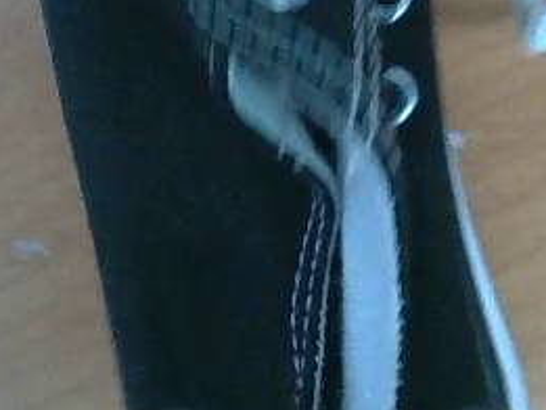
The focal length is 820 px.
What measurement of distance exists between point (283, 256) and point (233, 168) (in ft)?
0.050

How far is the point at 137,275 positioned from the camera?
0.450ft

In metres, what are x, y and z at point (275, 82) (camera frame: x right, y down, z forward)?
(0.000, -0.016, 0.109)

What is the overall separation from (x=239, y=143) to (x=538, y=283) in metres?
0.071

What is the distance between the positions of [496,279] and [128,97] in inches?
3.08

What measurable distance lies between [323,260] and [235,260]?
0.017 m

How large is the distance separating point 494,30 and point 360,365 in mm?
83

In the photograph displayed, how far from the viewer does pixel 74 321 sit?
183 mm

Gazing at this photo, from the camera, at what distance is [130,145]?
13.8 cm

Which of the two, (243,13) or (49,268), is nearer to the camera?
(243,13)

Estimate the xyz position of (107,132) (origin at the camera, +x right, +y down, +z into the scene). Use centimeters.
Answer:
(-2.8, -1.2, 14.1)

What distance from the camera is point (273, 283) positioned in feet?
0.399

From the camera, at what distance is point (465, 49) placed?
162 millimetres

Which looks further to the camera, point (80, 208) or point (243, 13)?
point (80, 208)

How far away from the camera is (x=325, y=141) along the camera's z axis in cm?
10.9

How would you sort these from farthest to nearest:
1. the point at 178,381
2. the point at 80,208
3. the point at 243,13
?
the point at 80,208 > the point at 178,381 > the point at 243,13

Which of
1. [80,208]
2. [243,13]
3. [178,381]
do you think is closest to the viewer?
[243,13]

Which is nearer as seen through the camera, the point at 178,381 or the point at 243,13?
the point at 243,13

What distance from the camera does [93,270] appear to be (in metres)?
0.182

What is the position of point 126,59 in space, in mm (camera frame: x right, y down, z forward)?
(-24, -24, 138)

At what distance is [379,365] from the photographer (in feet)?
0.357

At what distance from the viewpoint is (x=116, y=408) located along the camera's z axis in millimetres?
180

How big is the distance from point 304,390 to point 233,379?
0.014 m
